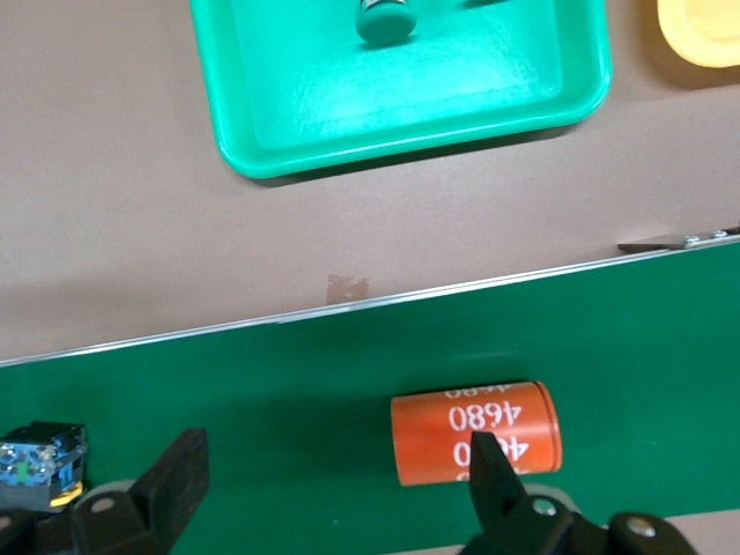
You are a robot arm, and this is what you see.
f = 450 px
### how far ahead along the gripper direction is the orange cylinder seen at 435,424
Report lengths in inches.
Approximately 2.4 in

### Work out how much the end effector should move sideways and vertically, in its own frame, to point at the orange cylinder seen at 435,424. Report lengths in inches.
1.7 in to the right and 0.8 in down

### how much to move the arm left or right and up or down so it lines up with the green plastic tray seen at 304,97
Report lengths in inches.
1.4 in to the left and 6.6 in up

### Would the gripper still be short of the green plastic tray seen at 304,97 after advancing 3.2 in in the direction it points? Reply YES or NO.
YES

